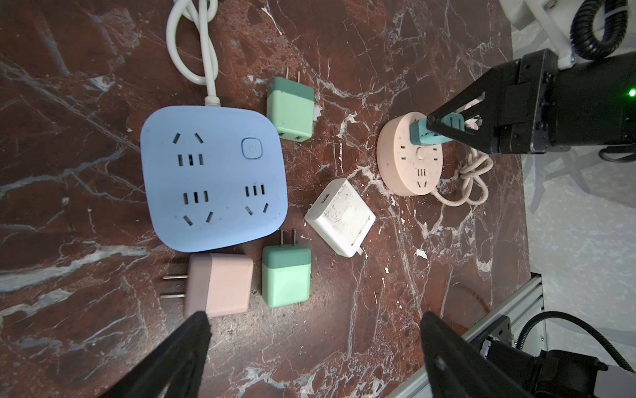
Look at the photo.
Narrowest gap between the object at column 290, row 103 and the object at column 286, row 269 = 8 centimetres
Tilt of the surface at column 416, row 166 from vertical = 89 deg
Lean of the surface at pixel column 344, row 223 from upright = 88 deg
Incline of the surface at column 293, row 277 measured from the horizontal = 3 deg
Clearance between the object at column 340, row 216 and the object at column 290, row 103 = 5 centimetres
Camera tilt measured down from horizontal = 60 deg
